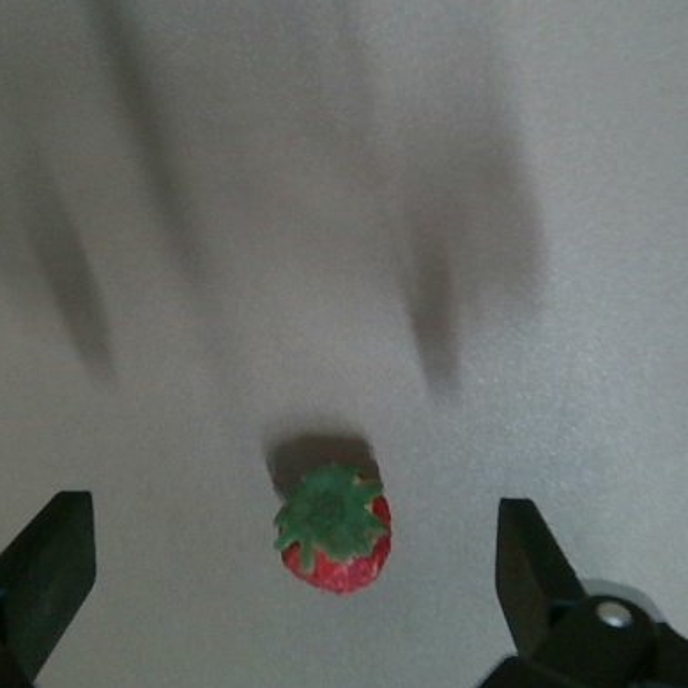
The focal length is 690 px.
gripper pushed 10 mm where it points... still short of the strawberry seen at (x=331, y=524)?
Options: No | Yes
Yes
